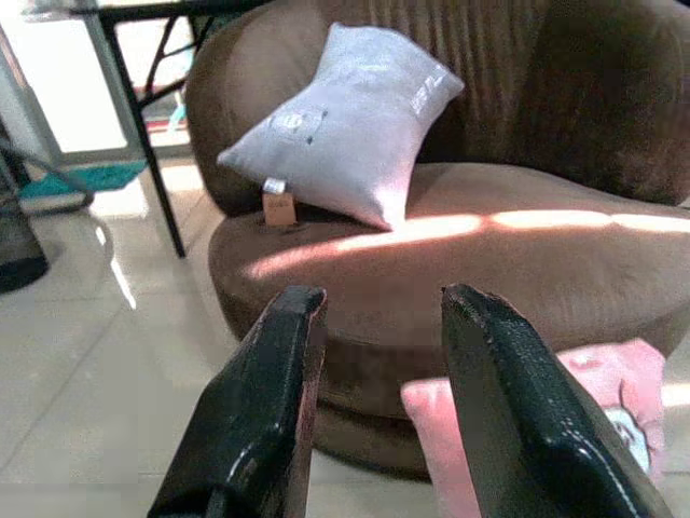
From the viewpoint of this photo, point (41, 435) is 87.6 cm away.
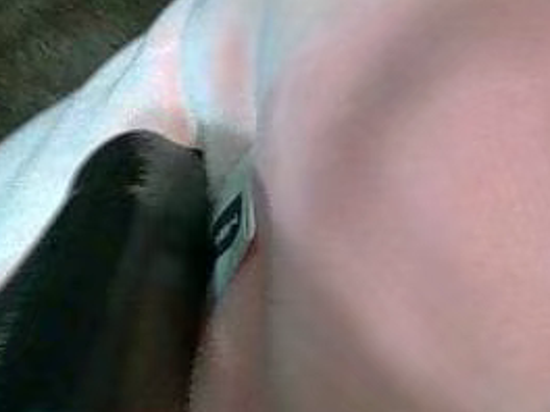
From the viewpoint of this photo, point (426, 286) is 6.5 cm away.
